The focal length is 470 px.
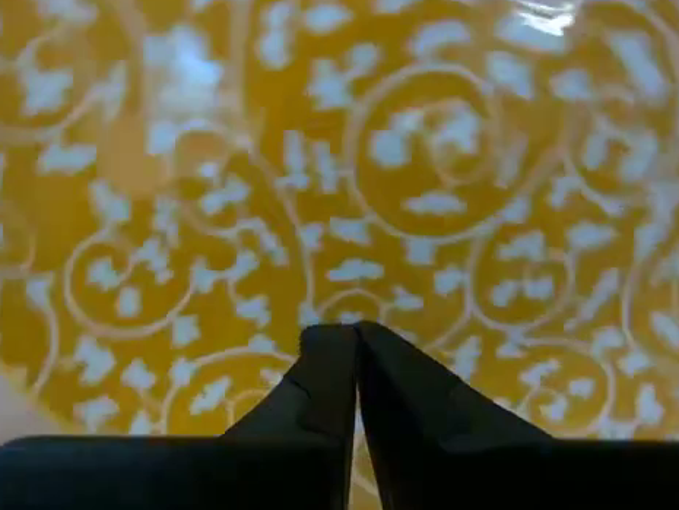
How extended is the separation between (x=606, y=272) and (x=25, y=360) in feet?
0.454

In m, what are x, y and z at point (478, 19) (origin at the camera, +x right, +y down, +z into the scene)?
(0.028, -0.047, 0.097)

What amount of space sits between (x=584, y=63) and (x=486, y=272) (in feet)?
0.157

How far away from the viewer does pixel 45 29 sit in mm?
87

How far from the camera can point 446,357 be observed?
0.379 feet

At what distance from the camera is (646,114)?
0.339 feet

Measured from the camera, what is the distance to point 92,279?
0.104 metres

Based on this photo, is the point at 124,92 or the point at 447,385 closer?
the point at 447,385

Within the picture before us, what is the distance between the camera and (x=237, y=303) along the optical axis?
0.359ft

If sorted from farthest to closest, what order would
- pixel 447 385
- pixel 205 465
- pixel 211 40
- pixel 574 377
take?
pixel 574 377 → pixel 211 40 → pixel 447 385 → pixel 205 465

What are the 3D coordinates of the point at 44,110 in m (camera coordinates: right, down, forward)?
(-0.059, -0.029, 0.091)

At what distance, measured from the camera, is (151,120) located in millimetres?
95

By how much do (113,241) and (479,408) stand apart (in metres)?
0.082

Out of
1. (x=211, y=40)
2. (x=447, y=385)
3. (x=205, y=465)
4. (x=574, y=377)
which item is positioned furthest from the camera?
(x=574, y=377)

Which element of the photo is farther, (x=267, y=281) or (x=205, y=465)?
(x=267, y=281)

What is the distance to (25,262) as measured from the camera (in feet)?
0.329

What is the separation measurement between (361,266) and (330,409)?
0.049 m

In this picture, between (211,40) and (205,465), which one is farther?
(211,40)

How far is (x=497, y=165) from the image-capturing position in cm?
10.4

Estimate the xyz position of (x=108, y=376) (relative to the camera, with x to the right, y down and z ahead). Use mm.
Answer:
(-56, 29, 111)

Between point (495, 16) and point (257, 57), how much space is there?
4.9cm

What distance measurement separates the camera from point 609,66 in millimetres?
101

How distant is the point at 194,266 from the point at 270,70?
1.79 inches
